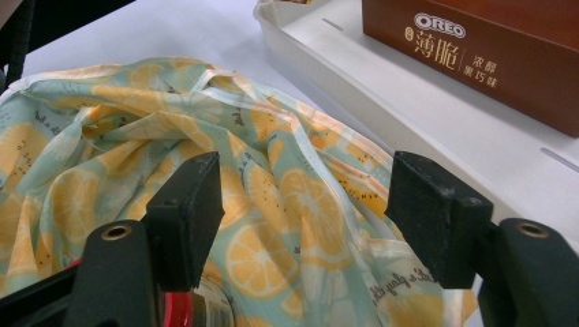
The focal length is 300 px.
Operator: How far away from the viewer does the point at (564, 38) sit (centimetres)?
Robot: Around 16.0 cm.
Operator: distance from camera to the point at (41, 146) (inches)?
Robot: Around 8.1 in.
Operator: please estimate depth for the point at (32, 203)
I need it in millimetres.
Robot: Around 179 mm.
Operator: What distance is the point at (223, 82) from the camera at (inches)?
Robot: Around 8.6 in.
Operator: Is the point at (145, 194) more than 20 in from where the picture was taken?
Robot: No.
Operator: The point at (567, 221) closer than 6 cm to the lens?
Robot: No.
